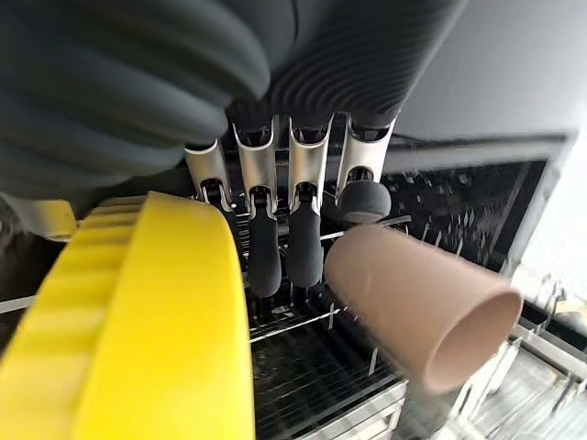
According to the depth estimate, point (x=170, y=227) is 7.8 cm from the camera.
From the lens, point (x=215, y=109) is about 6.2 cm away.
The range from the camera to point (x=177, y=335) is 5.5 cm.
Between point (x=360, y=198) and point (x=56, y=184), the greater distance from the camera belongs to point (x=360, y=198).
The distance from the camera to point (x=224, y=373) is 5.2 cm.
